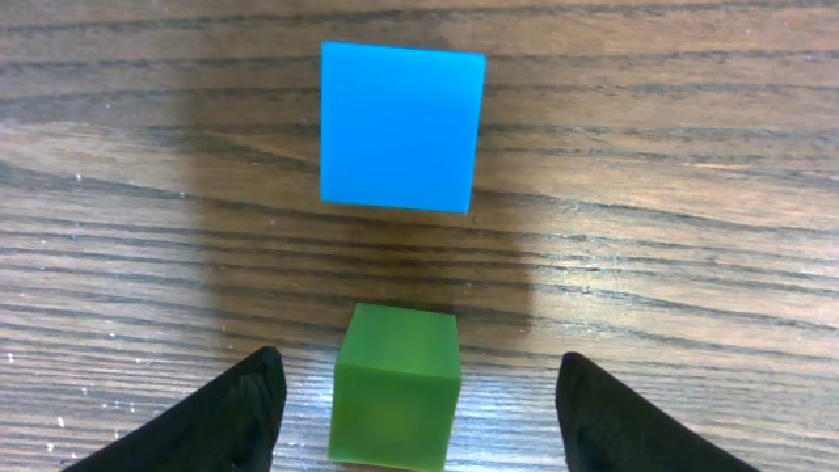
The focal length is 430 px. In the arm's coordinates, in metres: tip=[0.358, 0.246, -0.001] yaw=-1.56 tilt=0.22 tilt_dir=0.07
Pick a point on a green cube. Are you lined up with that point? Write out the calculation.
Green cube: at (397, 391)
Going straight down, the gripper lands at: (418, 372)
Gap right in the picture ≈ -0.005 m
Gap up in the picture ≈ 0.003 m
Picture right, in the arm's axes = (cos(yaw), sin(yaw)) = (cos(-1.56), sin(-1.56)) = (0.011, -1.000)
Picture up, in the arm's axes = (-sin(yaw), cos(yaw)) = (1.000, 0.011)
Move = gap right × picture right + gap up × picture up = -0.005 × (0.011, -1.000) + 0.003 × (1.000, 0.011) = (0.003, 0.005) m
New position = tip + move = (0.358, 0.246) + (0.003, 0.005) = (0.361, 0.251) m
Distance to move = √(0.003² + 0.005²) = 0.006 m
Lined up (within 0.02 m)? 0.006 < 0.02, so yes
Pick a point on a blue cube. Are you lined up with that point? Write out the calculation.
Blue cube: at (399, 127)
Going straight down, the gripper lands at: (418, 372)
Gap right in the picture ≈ -0.004 m
Gap up in the picture ≈ 0.055 m
Picture right, in the arm's axes = (cos(yaw), sin(yaw)) = (cos(-1.56), sin(-1.56)) = (0.011, -1.000)
Picture up, in the arm's axes = (-sin(yaw), cos(yaw)) = (1.000, 0.011)
Move = gap right × picture right + gap up × picture up = -0.004 × (0.011, -1.000) + 0.055 × (1.000, 0.011) = (0.055, 0.005) m
New position = tip + move = (0.358, 0.246) + (0.055, 0.005) = (0.413, 0.251) m
Distance to move = √(0.055² + 0.005²) = 0.055 m
Lined up (within 0.02 m)? 0.055 ≥ 0.02, so no
